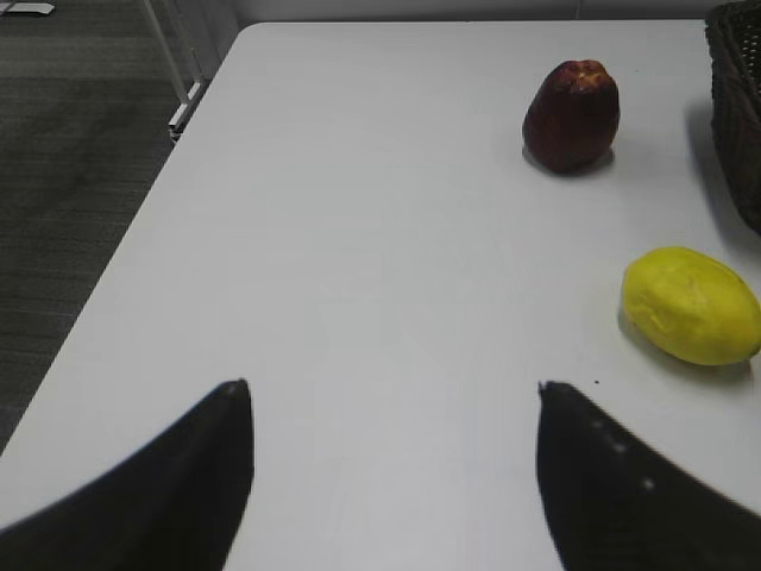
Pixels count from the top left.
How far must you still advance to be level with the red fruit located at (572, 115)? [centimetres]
42 cm
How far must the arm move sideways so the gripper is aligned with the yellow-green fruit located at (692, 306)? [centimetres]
right by 20 cm
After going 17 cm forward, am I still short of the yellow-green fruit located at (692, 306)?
yes
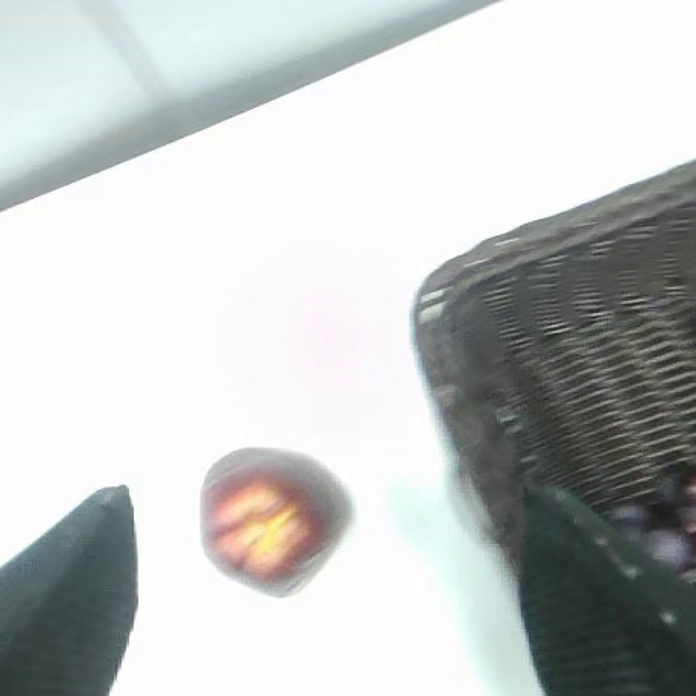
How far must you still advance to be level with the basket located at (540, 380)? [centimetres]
22 cm
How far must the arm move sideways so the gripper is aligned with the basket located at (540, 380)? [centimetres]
right by 10 cm
